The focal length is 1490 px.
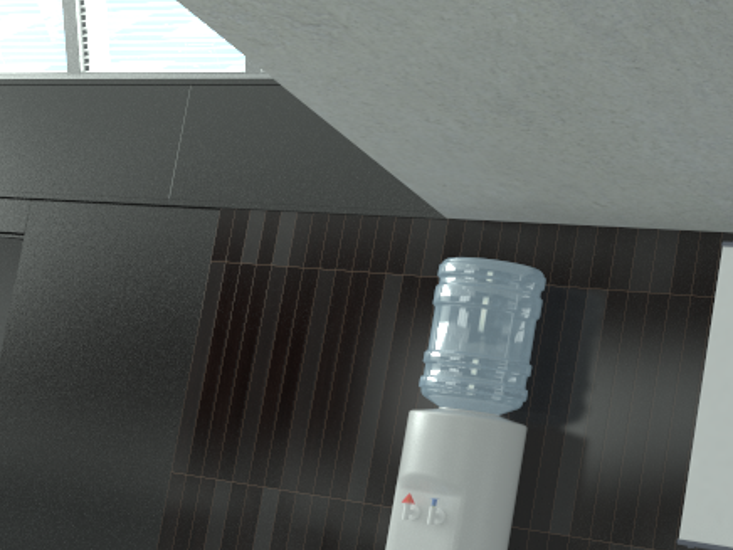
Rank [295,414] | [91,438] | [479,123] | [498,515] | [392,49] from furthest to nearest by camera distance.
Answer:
[91,438]
[295,414]
[498,515]
[479,123]
[392,49]

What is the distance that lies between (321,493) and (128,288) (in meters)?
1.34

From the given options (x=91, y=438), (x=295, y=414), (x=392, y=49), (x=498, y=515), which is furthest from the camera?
(x=91, y=438)

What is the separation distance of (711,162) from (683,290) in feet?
2.43

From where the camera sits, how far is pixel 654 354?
5.11 m

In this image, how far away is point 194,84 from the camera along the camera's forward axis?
6420 millimetres

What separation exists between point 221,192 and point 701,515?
2.59 meters

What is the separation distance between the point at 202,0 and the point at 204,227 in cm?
214

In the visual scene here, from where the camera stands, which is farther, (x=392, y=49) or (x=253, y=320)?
(x=253, y=320)

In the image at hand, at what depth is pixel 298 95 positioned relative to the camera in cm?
474

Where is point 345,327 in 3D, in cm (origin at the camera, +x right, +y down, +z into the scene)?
(-8, 20, 578)

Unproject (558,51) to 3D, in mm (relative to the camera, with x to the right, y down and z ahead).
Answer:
(513, -594, 3970)

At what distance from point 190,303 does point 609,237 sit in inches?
73.0

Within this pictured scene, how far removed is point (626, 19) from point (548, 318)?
182 centimetres

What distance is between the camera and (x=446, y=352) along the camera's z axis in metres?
5.01

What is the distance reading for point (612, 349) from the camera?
5.19m

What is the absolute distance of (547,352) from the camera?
5.32 metres

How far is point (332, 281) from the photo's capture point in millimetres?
5850

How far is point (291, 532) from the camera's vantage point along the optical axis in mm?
5728

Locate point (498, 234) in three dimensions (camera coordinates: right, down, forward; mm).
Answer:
(490, -149, 5519)

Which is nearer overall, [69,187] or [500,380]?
[500,380]

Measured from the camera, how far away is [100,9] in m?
6.72

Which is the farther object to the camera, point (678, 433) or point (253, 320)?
point (253, 320)
